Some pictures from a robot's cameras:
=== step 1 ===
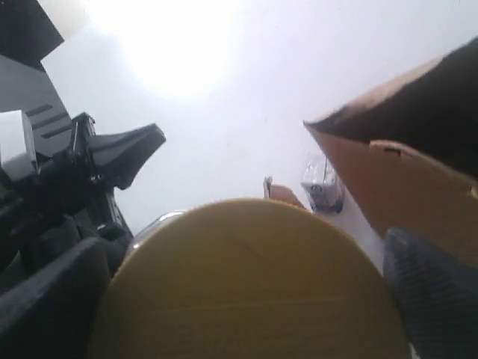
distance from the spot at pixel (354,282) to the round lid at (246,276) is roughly 2.8 centimetres
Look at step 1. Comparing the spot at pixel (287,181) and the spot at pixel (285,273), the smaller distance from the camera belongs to the spot at pixel (285,273).
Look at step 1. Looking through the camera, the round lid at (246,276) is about 9.1 centimetres away.
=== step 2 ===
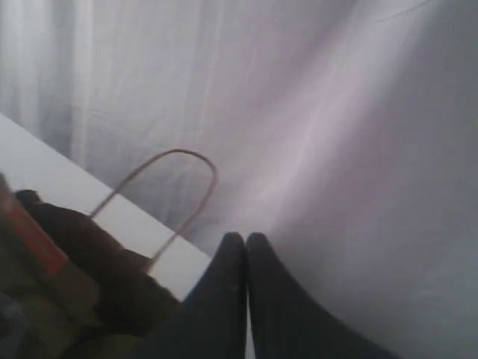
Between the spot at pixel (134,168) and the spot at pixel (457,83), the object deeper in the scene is the spot at pixel (134,168).
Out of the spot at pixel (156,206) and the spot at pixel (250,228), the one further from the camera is the spot at pixel (156,206).
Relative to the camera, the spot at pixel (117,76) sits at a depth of 80.7 centimetres.
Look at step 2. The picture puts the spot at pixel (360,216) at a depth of 58.4 centimetres.
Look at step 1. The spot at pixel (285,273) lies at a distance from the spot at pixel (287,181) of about 49.8 centimetres.
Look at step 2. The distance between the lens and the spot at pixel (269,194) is 69.9 centimetres.
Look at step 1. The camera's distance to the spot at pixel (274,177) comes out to 59.5 centimetres.
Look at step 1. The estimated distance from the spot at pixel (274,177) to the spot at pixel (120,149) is 24.8 centimetres.
